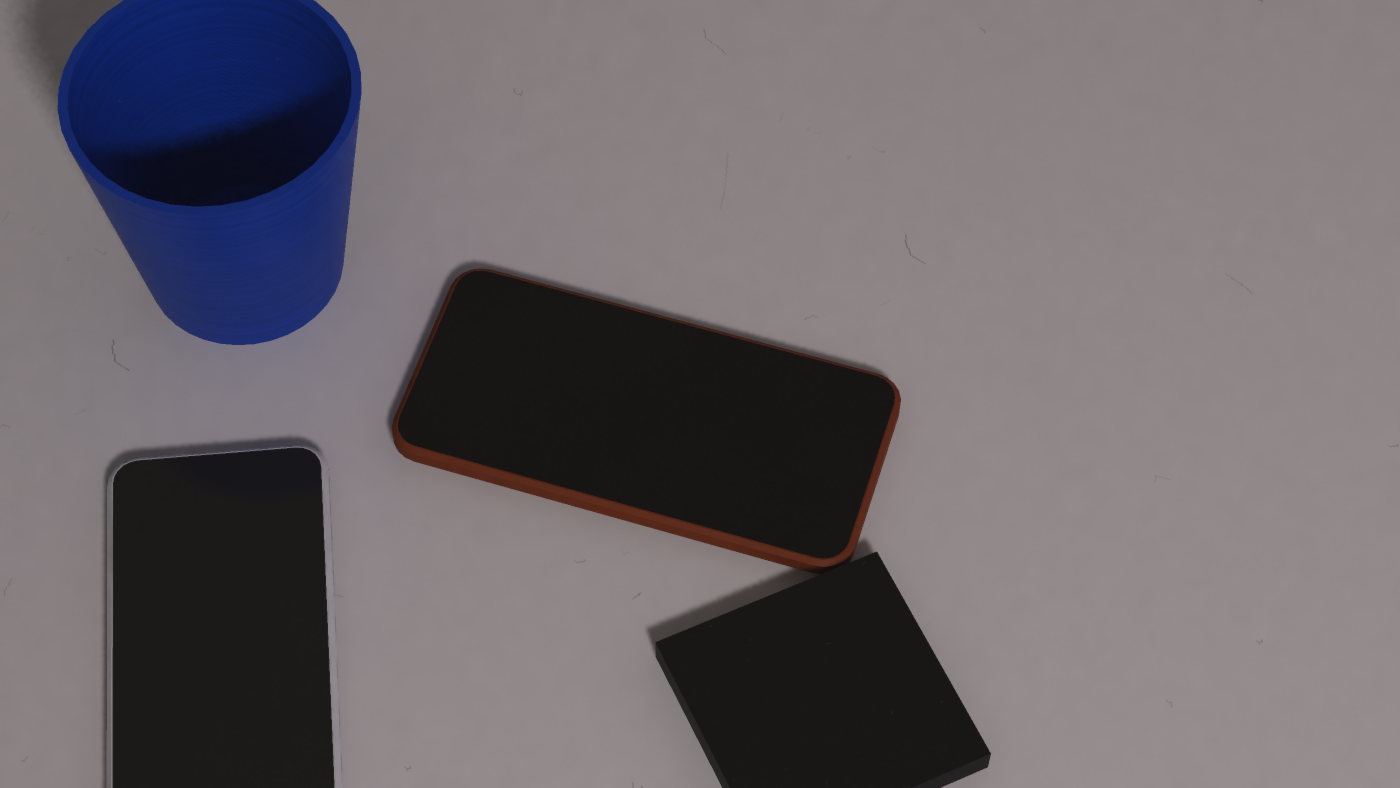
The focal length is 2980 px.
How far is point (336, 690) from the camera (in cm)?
88.6
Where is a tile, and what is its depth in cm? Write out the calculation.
Pixel: (823, 690)
Opposite edges: (705, 753), (936, 658)
Span in the image = √((936 - 705)² + (753 - 658)²) = 250 px
True span ≈ 7.6 cm
Depth = focal length × true span / span in the image = 2980 × 7.6 / 250 = 90.6 cm
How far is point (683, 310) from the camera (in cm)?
96.7
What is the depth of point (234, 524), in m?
0.913
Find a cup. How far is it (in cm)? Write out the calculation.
Pixel: (221, 142)
Opposite edges: (82, 172), (352, 172)
Span in the image = 352 - 82 = 270 px
True span ≈ 8.0 cm
Depth = focal length × true span / span in the image = 2980 × 8.0 / 270 = 88.3 cm
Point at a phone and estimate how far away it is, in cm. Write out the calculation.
Pixel: (649, 420)
Opposite edges: (421, 354), (876, 482)
Span in the image = √((876 - 421)² + (482 - 354)²) = 473 px
True span ≈ 15.0 cm
Depth = focal length × true span / span in the image = 2980 × 15.0 / 473 = 94.5 cm
